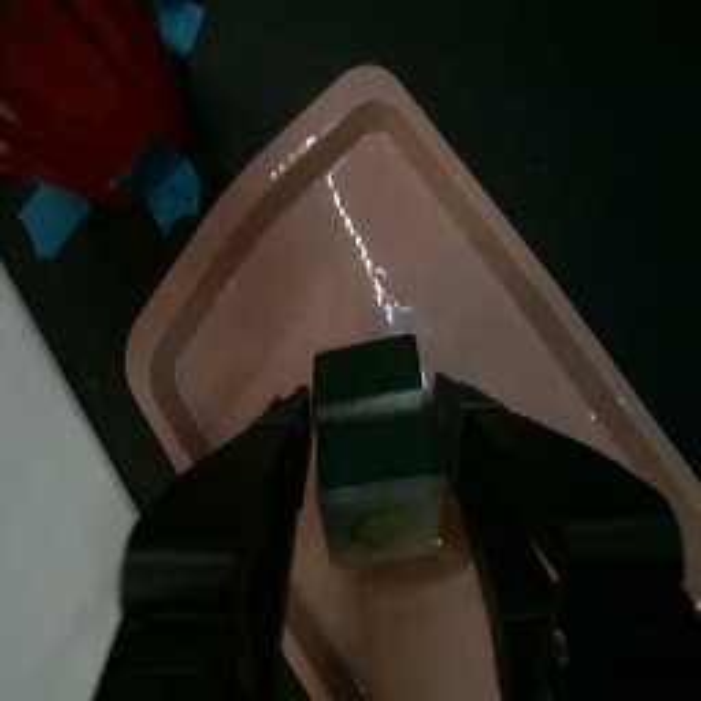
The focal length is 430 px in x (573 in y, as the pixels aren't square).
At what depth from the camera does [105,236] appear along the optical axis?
191 millimetres

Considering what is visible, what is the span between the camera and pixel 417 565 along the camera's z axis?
0.548 feet

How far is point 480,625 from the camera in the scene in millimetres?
163

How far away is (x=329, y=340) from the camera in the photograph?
6.91 inches

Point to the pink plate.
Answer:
(521, 302)

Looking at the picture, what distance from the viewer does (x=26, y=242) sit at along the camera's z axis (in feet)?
0.641

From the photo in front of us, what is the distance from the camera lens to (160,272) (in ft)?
0.613

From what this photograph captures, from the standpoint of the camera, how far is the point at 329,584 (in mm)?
170
